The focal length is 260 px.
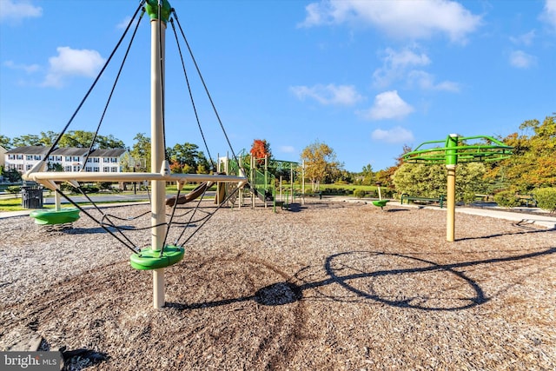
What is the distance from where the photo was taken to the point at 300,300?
4059mm

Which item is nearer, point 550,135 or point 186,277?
point 186,277

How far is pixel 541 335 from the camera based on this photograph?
3.24 m

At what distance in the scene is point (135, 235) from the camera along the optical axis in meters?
8.36

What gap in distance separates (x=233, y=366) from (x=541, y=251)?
8.75 meters

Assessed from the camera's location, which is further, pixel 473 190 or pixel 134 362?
pixel 473 190

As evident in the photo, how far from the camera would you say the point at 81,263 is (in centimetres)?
559

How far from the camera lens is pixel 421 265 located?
5754 millimetres

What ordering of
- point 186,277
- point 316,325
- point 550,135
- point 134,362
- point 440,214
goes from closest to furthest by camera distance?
1. point 134,362
2. point 316,325
3. point 186,277
4. point 440,214
5. point 550,135

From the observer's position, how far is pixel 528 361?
2.76 m

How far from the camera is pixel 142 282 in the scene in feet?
15.0

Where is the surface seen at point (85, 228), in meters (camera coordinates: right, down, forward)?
(-6.97, 1.54, 9.30)

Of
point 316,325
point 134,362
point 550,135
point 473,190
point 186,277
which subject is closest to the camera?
point 134,362

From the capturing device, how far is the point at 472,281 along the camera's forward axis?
4.89 m

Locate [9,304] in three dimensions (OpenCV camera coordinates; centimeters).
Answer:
(-398, 176, 380)

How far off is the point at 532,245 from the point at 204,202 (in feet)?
54.8

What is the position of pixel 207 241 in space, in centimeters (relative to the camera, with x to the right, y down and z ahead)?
(-210, 165, 762)

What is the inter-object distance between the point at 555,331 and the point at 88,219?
1441 centimetres

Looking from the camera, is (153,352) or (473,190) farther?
(473,190)

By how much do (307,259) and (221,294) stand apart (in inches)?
97.6

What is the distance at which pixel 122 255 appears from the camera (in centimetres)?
618

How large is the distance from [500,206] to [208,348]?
20848mm

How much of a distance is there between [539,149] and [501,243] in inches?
758
